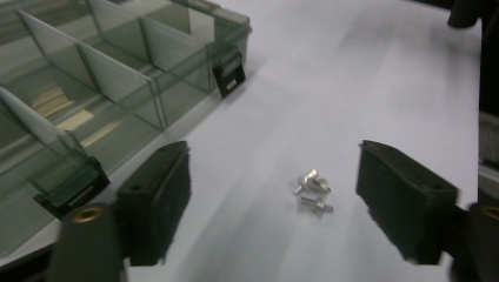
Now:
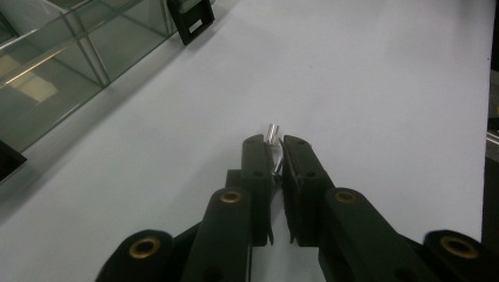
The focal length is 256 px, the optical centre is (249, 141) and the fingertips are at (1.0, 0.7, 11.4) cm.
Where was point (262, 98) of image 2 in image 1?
[287, 141]
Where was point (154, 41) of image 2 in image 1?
[198, 96]
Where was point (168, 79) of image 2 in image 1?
[210, 125]
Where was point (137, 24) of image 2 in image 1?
[188, 84]
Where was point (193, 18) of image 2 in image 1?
[230, 78]
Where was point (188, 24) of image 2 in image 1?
[226, 82]
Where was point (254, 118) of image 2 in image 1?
[281, 156]
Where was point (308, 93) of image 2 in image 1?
[325, 137]
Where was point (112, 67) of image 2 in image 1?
[170, 116]
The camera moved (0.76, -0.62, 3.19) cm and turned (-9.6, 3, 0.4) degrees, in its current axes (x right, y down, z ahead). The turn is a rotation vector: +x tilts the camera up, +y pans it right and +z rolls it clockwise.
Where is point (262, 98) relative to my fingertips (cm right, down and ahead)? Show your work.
Match in image 1: (287, 141)
Lens distortion: small, but the shift is too small to rely on once the turn is undone
Estimated depth ≈ 13.7 cm
Right of the camera = (x − centre x) × depth / focal length = (262 − 249) × 13.7 / 256 = 0.7 cm
Down from the camera = (y − centre y) × depth / focal length = (98 − 141) × 13.7 / 256 = -2.3 cm
From the fingertips = (right, down, depth) − fingertips = (0.7, -2.3, 13.7) − (1.0, 0.7, 11.4) = (-0.3, -3.0, 2.3) cm
If I closed now, would that point be between the fingertips? no
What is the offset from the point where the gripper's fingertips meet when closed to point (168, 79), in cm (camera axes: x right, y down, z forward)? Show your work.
Match in image 1: (210, 125)
Lens distortion: small
With the camera's turn undone = (210, 125) rotated by (9.6, -3, -0.4) degrees = (195, 81)
Parallax in x = 195 − 168 = 27 px
Pixels from centre = 195 − 249 = -54 px
Depth = (focal length × move right − pixels from centre × move ahead) / parallax = (256 × 0.76 − (-54) × 3.19) / 27 = (194.56 − (-172.26)) / 27 = 366.82 / 27 = 13.6 cm
Right of the camera = (x − centre x) × depth / focal length = (168 − 249) × 13.6 / 256 = -4.3 cm
Down from the camera = (y − centre y) × depth / focal length = (79 − 141) × 13.6 / 256 = -3.3 cm
From the fingertips = (right, down, depth) − fingertips = (-4.3, -3.3, 13.6) − (1.0, 0.7, 11.4) = (-5.3, -4.0, 2.2) cm
If I closed now, would that point be between the fingertips? no
